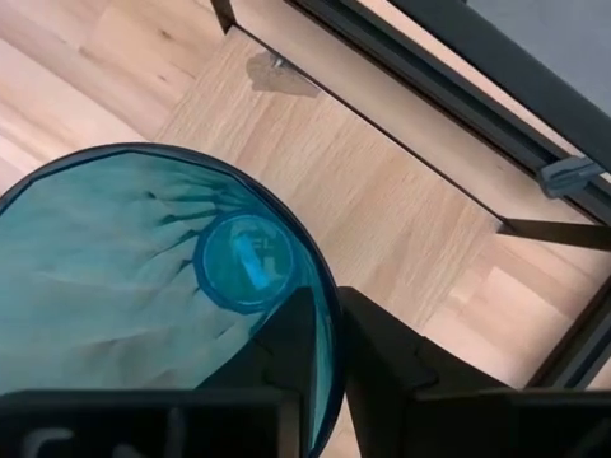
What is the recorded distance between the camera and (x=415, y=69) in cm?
26.5

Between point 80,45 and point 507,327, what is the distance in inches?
14.07

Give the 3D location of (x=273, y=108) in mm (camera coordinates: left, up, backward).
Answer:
(19, 71, -241)

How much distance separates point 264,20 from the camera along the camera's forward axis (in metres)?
0.279

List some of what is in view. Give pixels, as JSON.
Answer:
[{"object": "teal cup", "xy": [129, 280]}]

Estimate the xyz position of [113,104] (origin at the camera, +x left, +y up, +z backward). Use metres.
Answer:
(0.133, 0.086, -0.280)

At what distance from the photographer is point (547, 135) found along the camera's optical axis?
0.270 m

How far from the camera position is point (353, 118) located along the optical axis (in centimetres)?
24.3

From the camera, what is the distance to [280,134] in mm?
242

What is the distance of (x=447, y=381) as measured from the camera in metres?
0.061

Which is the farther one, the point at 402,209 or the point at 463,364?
the point at 402,209

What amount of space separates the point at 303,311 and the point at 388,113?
0.225m

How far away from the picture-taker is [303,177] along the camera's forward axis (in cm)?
24.3

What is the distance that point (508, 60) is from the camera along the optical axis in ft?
0.343

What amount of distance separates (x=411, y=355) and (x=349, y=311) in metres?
0.024

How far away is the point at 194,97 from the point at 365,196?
11.7 cm

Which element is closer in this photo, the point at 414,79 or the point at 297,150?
the point at 297,150

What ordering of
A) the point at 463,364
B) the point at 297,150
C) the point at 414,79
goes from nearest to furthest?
the point at 463,364 < the point at 297,150 < the point at 414,79
